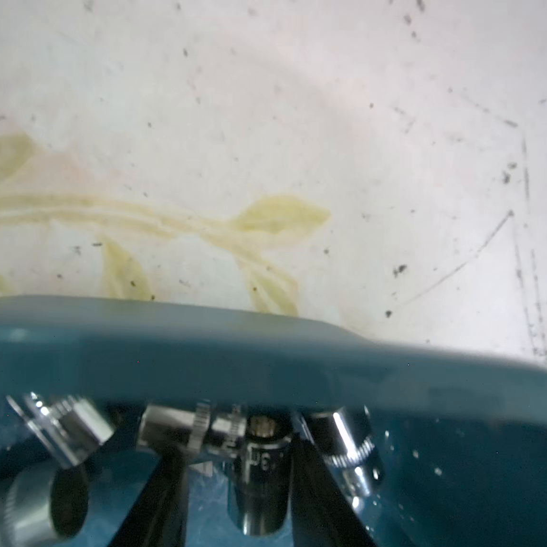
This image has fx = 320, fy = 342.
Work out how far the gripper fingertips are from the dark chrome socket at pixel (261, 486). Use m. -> Looks like 0.016 m.
